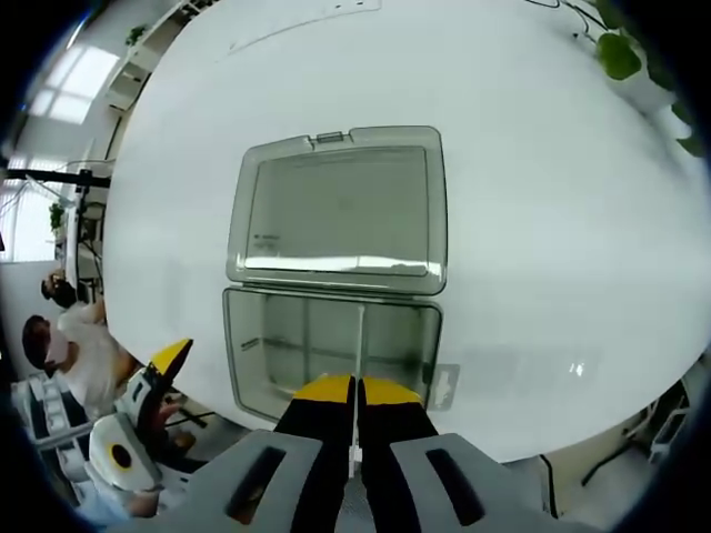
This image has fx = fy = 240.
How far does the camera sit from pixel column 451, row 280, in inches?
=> About 6.6 in from the camera.
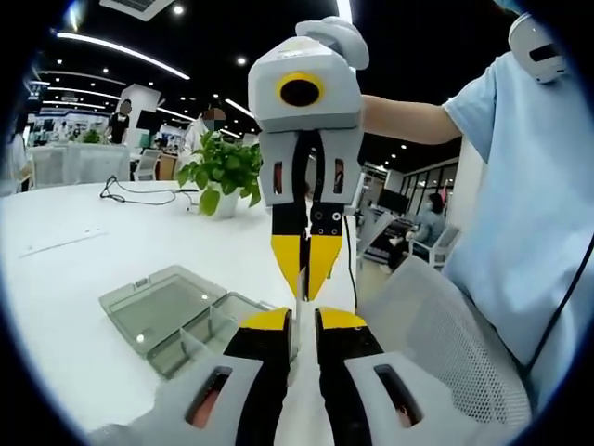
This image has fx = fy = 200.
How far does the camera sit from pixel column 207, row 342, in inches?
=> About 7.5 in from the camera.
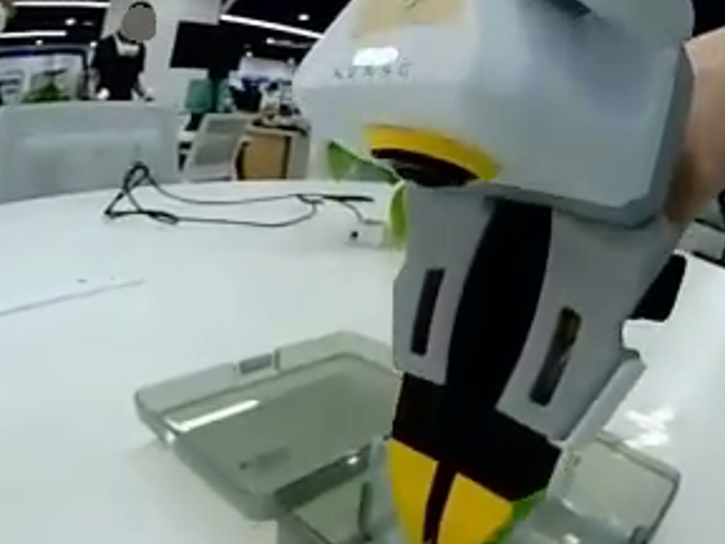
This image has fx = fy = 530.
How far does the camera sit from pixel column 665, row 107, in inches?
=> About 3.6 in from the camera.
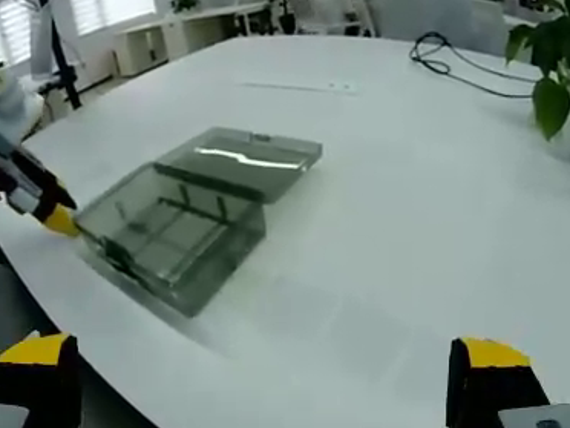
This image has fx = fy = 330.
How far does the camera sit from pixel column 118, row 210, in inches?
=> About 12.6 in from the camera.
